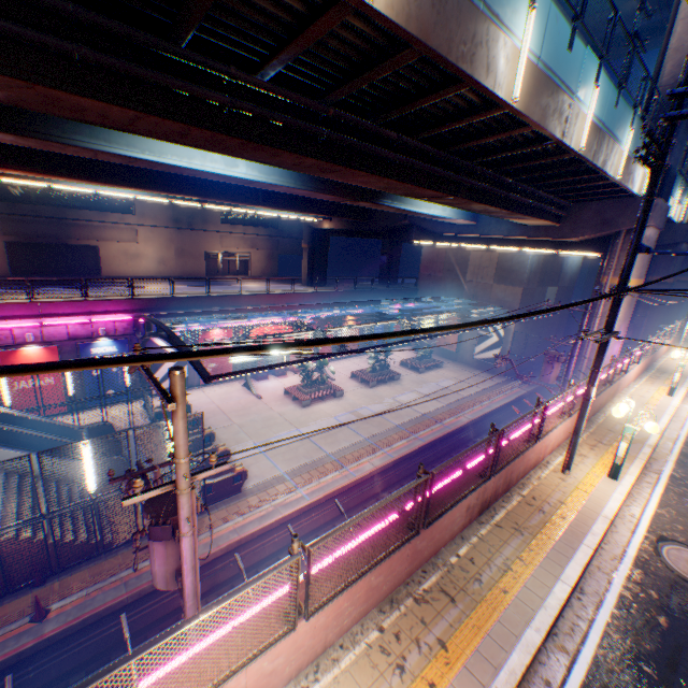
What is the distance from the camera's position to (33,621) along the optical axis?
10516 millimetres

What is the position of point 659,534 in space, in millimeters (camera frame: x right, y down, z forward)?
(7445, 4503, 8117)

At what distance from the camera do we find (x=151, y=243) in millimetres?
40188

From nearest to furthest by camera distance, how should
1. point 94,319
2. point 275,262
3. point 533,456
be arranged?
1. point 533,456
2. point 94,319
3. point 275,262

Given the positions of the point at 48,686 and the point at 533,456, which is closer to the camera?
the point at 533,456

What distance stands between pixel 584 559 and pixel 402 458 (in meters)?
13.9

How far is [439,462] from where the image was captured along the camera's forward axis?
72.7ft

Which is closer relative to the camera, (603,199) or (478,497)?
(478,497)

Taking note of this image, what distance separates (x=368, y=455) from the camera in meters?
20.2

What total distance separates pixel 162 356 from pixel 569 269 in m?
47.3

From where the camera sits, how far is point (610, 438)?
1201 cm

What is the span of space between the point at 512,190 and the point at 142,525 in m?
22.0

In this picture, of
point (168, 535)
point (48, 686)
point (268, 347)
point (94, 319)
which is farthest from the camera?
point (94, 319)

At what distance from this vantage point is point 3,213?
3191 cm

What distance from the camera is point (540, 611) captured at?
591 centimetres

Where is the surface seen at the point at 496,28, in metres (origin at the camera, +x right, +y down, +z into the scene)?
(3.25, -6.75, 7.36)

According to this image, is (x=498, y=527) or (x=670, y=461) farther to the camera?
(x=670, y=461)

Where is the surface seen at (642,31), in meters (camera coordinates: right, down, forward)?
(23.87, -24.99, 27.53)

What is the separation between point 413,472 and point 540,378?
9.12 meters

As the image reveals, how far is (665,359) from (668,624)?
77.4 feet

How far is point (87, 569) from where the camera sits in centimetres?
1222

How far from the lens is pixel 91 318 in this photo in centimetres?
2112

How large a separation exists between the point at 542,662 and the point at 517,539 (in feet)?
7.48
